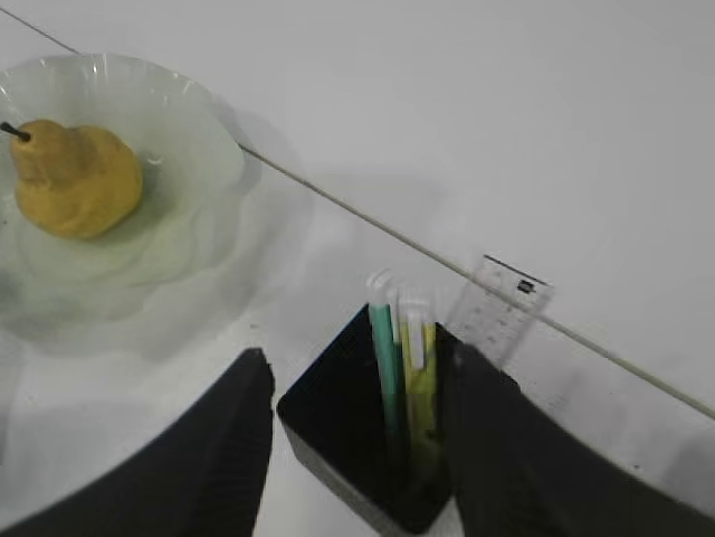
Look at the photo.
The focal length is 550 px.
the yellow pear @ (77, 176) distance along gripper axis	0.220 metres
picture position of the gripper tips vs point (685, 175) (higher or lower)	Lower
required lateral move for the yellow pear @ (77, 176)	Left
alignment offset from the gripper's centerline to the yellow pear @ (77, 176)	Left by 0.160 metres and down by 0.024 metres
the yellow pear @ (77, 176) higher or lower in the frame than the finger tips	Higher
